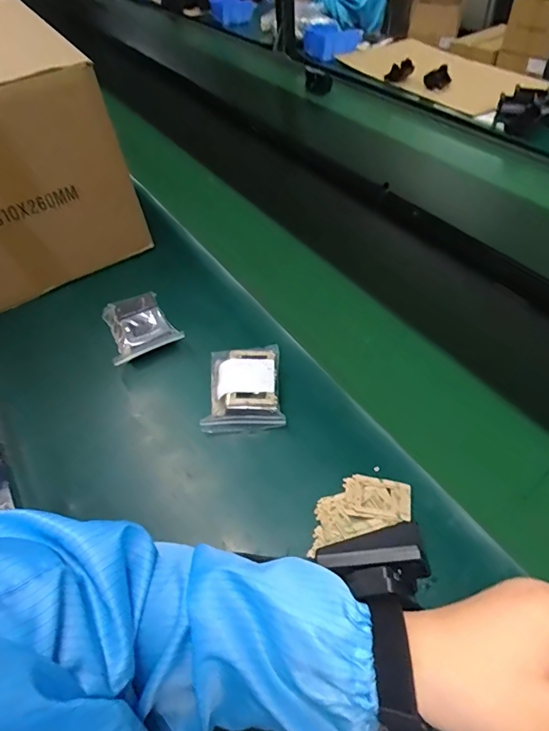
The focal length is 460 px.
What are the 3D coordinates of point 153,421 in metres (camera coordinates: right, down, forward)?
(-0.136, 0.063, 0.526)

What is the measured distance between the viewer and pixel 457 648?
0.801 ft

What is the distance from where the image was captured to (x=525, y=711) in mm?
221

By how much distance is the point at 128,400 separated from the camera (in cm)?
55.4

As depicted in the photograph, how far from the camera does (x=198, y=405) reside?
51.7cm

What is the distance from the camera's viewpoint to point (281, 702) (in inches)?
10.39

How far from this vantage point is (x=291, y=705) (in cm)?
26.4

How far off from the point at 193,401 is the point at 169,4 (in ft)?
5.187

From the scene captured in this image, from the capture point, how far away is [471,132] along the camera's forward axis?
89.0 cm

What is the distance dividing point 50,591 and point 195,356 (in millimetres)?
345

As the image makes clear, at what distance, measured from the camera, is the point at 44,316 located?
0.705 meters

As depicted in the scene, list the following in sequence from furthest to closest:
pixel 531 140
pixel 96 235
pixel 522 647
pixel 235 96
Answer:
1. pixel 235 96
2. pixel 96 235
3. pixel 531 140
4. pixel 522 647

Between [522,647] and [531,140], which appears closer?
[522,647]

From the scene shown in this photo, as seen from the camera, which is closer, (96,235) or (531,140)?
(531,140)

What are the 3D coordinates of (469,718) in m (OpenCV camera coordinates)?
(0.096, 0.173, 0.228)

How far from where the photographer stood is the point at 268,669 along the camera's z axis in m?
0.262

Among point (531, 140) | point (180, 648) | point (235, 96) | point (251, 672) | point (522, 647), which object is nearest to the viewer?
point (522, 647)

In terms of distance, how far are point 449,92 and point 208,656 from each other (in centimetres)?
114.7

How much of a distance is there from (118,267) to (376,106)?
0.604 metres

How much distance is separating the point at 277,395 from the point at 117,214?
852 millimetres

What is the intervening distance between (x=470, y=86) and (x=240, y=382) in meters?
0.933

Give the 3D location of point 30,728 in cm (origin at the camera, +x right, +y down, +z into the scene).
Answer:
(-9.8, 14.5, 18.6)
